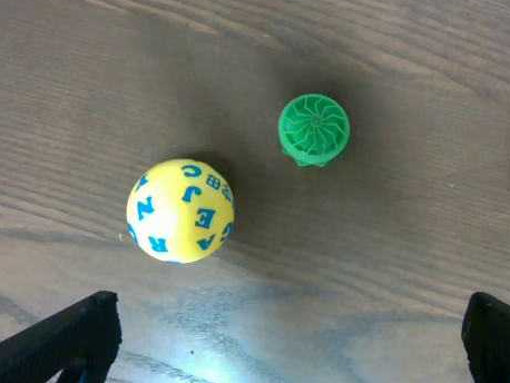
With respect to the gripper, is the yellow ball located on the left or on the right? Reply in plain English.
In the photo, the yellow ball is found to the left of the gripper.
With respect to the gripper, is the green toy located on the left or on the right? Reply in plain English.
In the photo, the green toy is found to the right of the gripper.
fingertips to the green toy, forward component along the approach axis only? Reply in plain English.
Counting only the direction the gripper points, the green toy is ahead of the jaw tips by 178 mm.
